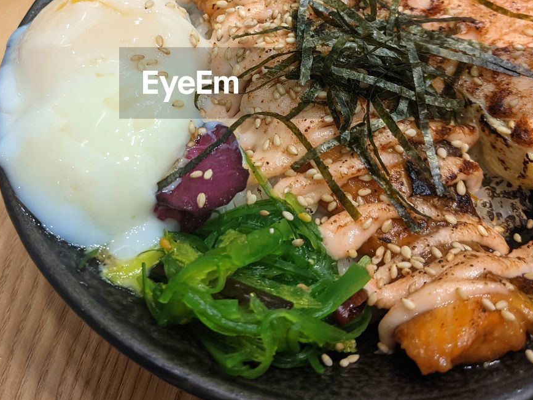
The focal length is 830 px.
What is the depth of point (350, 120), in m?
0.235
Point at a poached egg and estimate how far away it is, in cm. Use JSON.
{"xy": [85, 112], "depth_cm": 22.4}
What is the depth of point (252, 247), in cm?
20.8
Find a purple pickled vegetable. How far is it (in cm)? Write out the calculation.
Location: (204, 181)
Edges: (175, 219), (236, 137)
Size in the image = √((236 − 175)² + (219 − 137)²) = 102 px
Physical size ≈ 2.7 cm
Depth = focal length × physical size ÷ size in the image = 830 × 2.7 ÷ 102 = 22.0 cm
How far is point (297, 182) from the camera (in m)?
0.227
